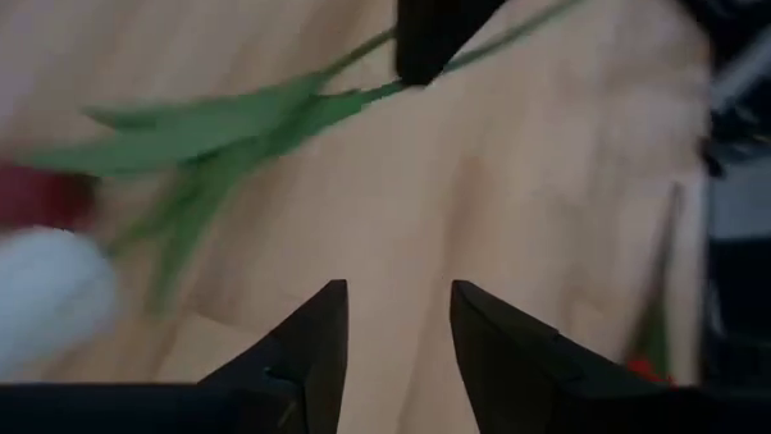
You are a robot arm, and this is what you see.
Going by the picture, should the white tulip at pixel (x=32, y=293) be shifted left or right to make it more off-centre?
left
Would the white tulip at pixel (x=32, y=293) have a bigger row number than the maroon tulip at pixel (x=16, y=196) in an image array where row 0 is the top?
yes
